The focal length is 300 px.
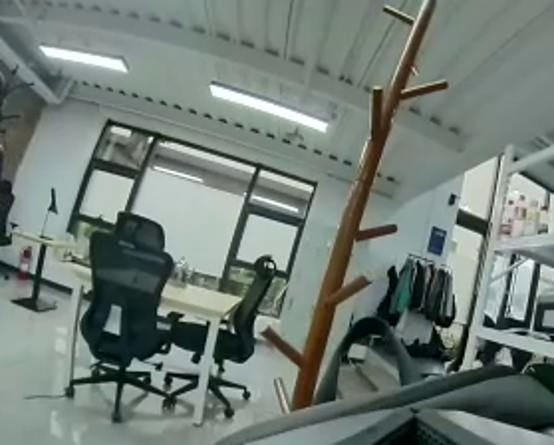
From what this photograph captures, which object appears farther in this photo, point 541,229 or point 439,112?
point 439,112

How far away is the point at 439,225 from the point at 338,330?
7.580ft

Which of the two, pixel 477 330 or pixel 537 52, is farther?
pixel 537 52

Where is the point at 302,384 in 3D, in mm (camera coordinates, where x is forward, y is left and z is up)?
(417, -25, -239)

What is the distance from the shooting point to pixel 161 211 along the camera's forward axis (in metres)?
4.785

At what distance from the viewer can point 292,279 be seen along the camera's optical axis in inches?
153.27

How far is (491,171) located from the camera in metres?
4.206

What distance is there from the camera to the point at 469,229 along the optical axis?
4112mm

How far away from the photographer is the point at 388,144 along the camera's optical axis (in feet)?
11.474

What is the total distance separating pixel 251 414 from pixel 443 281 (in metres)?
3.158

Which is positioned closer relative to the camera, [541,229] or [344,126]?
[541,229]

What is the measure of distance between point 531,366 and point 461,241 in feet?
12.197

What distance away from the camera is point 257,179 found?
484.3cm

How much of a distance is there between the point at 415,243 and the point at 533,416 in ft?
14.811

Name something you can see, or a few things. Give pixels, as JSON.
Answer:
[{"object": "bag", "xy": [451, 384]}]

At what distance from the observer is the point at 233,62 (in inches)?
109.21

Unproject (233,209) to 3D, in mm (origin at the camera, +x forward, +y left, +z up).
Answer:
(4800, 654, 195)

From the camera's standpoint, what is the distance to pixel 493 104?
206.6 cm
